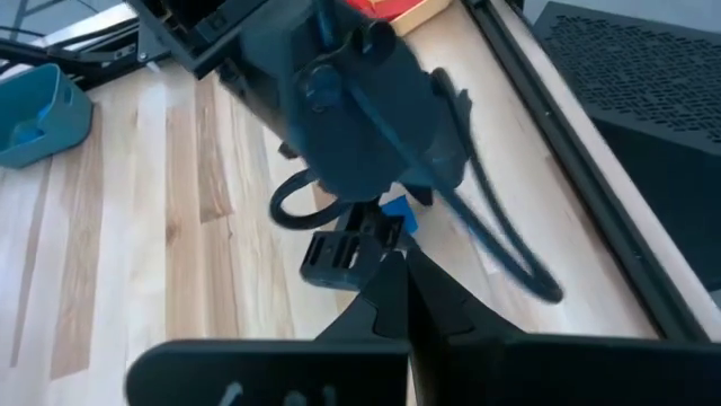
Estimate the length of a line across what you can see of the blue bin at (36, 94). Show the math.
Actual size: about 12.2 cm
Edges: (46, 65), (46, 157)
Size in the image = 157 - 65 = 92 px
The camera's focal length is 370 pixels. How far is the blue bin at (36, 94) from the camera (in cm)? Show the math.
Depth = focal length * actual size / size in the image = 370 * 12.2 / 92 = 49.1 cm
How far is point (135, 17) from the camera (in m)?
0.567
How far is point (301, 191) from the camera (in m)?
0.381
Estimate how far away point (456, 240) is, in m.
0.321
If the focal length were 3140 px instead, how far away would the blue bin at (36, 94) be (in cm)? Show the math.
Depth = focal length * actual size / size in the image = 3140 * 12.2 / 92 = 416.4 cm
